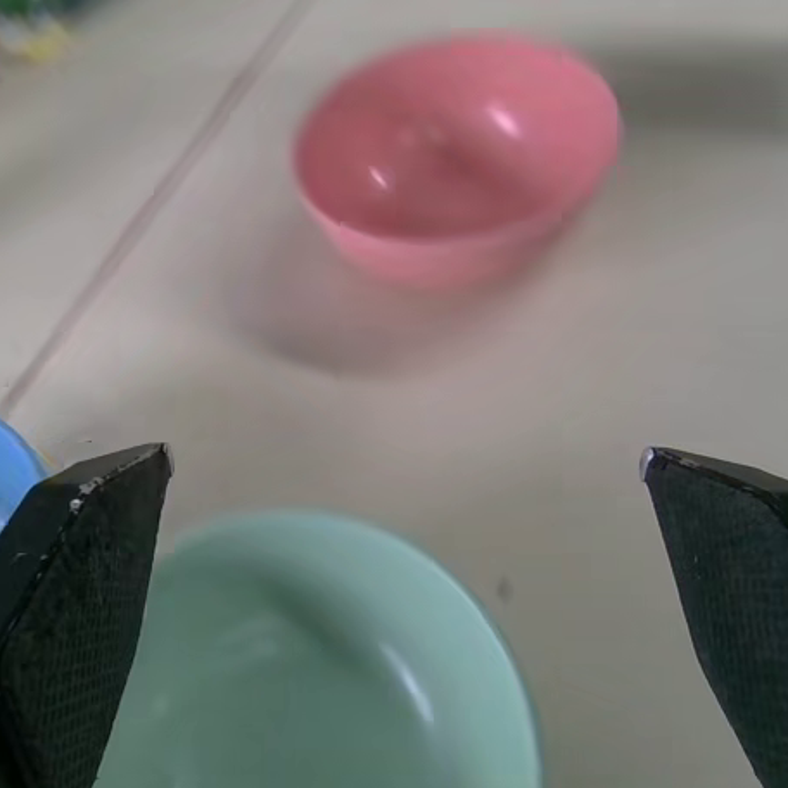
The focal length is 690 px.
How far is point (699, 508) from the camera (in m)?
0.088
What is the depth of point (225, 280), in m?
0.303
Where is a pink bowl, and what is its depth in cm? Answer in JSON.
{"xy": [446, 159], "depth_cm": 30.7}
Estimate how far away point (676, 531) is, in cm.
9.3
